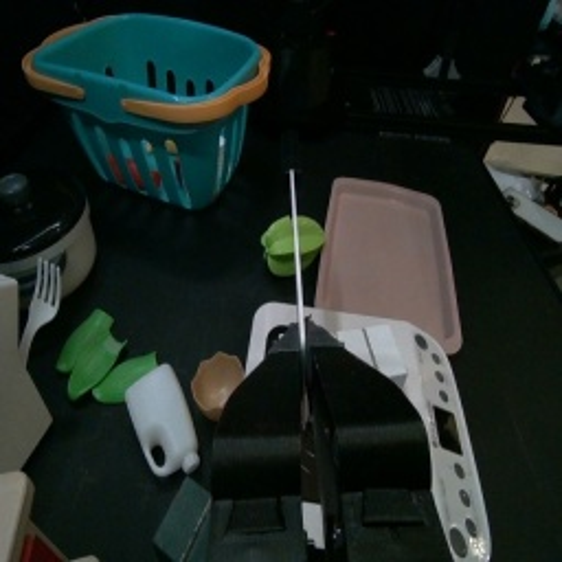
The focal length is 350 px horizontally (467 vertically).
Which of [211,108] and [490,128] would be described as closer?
[211,108]

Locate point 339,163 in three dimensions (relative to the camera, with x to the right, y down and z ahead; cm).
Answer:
(8.5, -13.5, 51.7)

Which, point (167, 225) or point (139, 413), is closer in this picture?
point (139, 413)

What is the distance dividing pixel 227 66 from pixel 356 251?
26.0 cm

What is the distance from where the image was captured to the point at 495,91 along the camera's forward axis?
0.704 metres

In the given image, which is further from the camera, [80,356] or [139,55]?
[139,55]

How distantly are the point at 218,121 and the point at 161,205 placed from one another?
13.6cm

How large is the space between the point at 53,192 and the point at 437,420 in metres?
0.378

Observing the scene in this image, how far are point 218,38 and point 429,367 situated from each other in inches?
15.94

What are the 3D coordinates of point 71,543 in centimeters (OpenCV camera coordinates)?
(-14.1, 13.1, 22.8)

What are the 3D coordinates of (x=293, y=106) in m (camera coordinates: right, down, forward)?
(0.017, -0.206, 0.531)

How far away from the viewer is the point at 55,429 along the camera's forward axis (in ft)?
0.888

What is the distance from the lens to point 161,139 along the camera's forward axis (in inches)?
14.45

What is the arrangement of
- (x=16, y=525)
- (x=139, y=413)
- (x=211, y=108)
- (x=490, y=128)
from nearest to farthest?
(x=16, y=525), (x=139, y=413), (x=211, y=108), (x=490, y=128)

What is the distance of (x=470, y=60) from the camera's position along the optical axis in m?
0.704

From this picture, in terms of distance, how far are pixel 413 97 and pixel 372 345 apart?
57.9 cm

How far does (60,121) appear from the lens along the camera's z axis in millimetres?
553

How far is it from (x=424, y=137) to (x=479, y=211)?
0.162 m

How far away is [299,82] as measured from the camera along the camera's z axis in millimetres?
515

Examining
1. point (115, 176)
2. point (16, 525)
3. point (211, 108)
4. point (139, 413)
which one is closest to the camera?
point (16, 525)

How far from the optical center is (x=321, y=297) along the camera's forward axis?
35.1 centimetres

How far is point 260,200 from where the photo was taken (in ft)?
1.496

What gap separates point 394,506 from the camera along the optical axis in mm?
70
